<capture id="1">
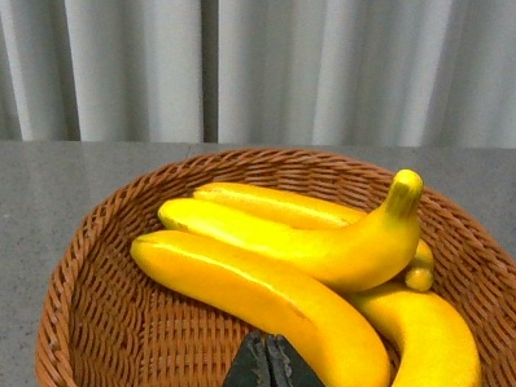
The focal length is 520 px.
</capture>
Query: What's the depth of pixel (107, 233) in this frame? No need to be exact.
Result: The camera is 335 mm from pixel (107, 233).
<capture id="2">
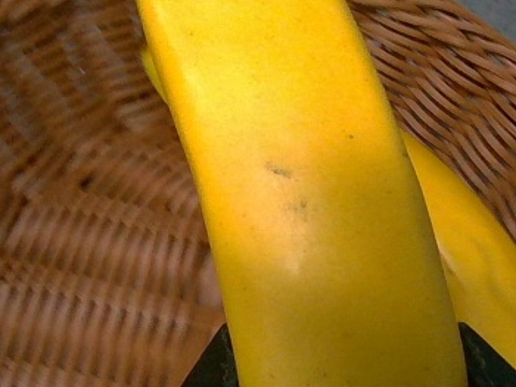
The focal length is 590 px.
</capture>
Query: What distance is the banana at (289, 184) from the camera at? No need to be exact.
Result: The camera is 78 mm from the banana at (289, 184).
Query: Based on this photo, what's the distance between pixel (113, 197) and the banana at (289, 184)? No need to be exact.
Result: ~154 mm
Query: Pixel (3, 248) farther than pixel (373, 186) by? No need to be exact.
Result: Pixel (3, 248) is farther by 122 mm.
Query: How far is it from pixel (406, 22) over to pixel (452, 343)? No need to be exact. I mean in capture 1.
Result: Around 461 mm, point to point.
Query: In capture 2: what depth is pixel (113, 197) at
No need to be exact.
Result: 221 mm from the camera.
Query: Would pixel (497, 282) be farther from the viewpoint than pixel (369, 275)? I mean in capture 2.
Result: yes
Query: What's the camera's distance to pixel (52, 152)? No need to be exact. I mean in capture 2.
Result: Approximately 210 mm.
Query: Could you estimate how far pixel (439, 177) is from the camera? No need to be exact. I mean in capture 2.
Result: Its depth is about 198 mm.
